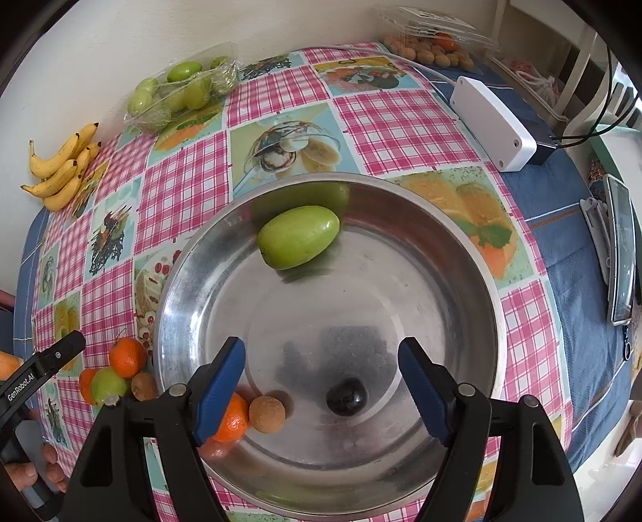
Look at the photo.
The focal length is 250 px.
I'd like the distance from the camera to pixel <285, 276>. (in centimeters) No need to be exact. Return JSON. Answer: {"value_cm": 18}
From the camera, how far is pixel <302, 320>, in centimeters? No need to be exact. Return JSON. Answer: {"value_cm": 17}
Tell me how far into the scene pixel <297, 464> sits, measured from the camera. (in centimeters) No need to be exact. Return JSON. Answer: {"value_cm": 14}
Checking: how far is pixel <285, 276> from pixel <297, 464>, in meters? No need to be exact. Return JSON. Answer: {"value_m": 0.14}
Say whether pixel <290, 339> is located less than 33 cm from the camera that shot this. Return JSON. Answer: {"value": true}
